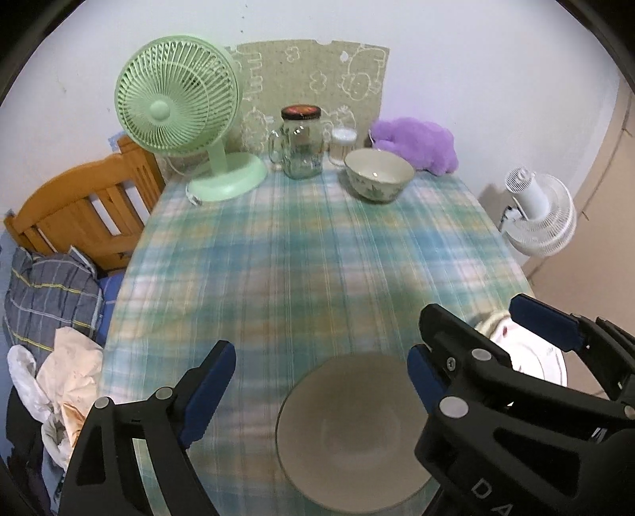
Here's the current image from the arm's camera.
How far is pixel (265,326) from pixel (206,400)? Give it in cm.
Roughly 20.0 centimeters

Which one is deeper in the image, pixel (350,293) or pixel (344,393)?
Pixel (350,293)

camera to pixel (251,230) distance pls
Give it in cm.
Roughly 36.7 centimeters

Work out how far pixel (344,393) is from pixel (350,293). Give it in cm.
Roughly 15.6 centimeters

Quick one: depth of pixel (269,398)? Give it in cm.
Roughly 22.9 centimeters

